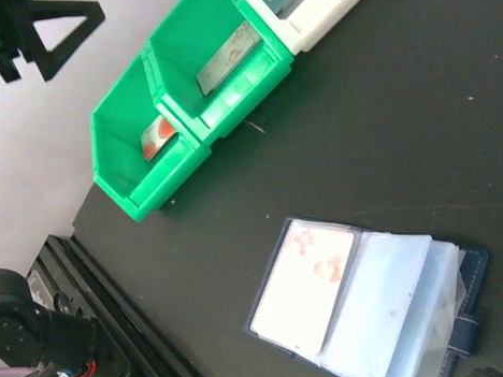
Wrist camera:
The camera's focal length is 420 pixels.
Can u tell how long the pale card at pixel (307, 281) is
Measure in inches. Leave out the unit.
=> 3.7
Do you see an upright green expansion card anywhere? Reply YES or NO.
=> NO
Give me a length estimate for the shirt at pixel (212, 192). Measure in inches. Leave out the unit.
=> shirt not found
